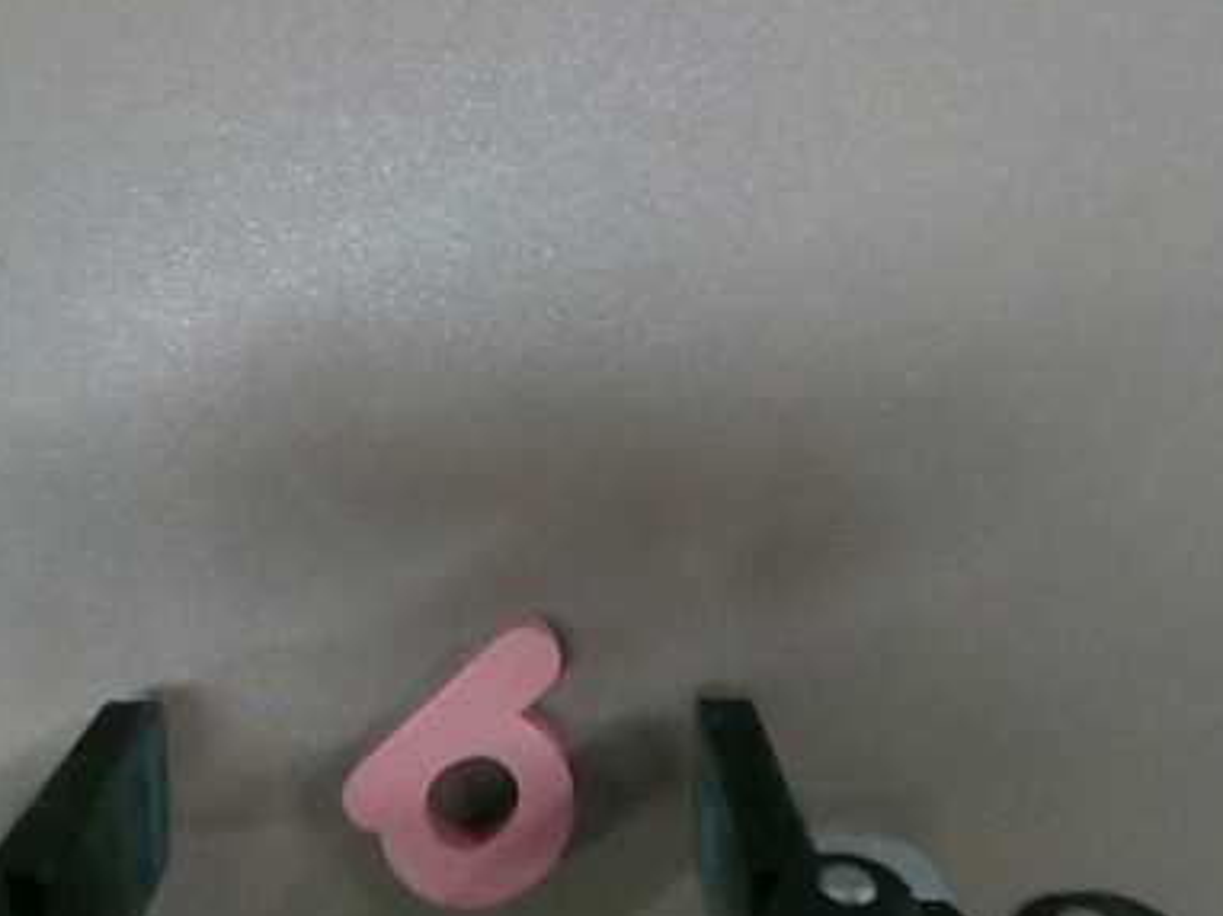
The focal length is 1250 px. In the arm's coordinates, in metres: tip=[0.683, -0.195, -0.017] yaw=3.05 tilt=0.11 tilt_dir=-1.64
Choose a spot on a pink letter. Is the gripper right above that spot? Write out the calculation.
Pink letter: pixel (469, 786)
Where the gripper would land: (428, 752)
Error right in the picture ≈ 0.005 m
Error up in the picture ≈ -0.002 m
Picture right, in the arm's axes = (cos(yaw), sin(yaw)) = (cos(3.05), sin(3.05)) = (-0.996, 0.091)
Picture up, in the arm's axes = (-sin(yaw), cos(yaw)) = (-0.091, -0.996)
Move = error right · picture right + error up · picture up = 0.005 · (-0.996, 0.091) + (-0.002) · (-0.091, -0.996) = (-0.005, 0.002) m
Goal = tip + move = (0.683, -0.195) + (-0.005, 0.002) = (0.678, -0.193) m
Distance to move = √((-0.005)² + 0.002²) = 0.005 m
Lined up (within 0.02 m)? 0.005 < 0.02, so yes
